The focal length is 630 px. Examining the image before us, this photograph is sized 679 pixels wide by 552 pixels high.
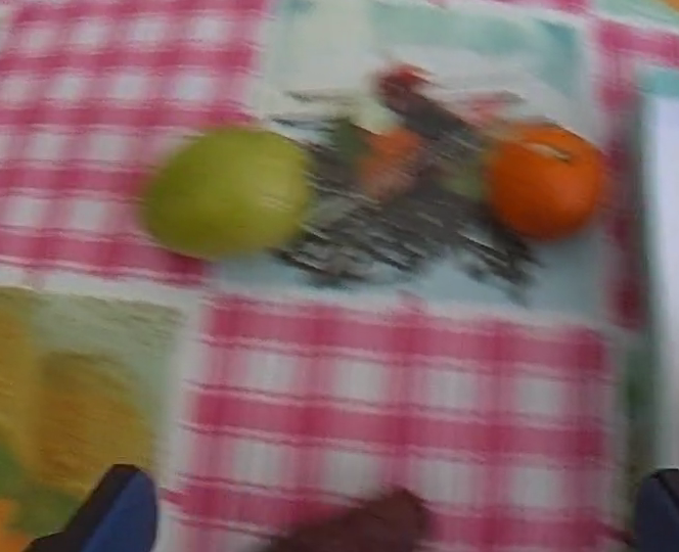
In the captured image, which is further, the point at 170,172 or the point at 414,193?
the point at 414,193

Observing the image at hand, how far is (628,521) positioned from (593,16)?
0.18m

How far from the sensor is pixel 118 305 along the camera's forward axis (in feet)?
0.60

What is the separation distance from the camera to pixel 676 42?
0.21 m

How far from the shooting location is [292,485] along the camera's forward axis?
0.16 meters

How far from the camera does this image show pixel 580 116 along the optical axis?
0.659 ft

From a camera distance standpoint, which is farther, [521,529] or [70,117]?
[70,117]

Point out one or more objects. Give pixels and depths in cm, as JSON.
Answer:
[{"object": "orange", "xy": [544, 179], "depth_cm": 16.4}, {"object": "green fruit", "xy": [227, 192], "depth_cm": 16.1}]

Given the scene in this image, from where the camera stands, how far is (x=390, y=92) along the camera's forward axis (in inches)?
8.12

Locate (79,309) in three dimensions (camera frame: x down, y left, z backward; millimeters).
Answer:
(10, 81, -183)

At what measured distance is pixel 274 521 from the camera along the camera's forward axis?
160mm

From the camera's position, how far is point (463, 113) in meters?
0.20

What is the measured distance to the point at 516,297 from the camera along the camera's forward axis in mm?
179

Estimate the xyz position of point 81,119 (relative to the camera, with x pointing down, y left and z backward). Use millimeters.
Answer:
(-57, 94, -209)

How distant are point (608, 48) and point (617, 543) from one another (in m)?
0.17

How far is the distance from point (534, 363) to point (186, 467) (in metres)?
0.10

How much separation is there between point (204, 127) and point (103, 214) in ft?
0.14

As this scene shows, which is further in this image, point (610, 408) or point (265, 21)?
point (265, 21)
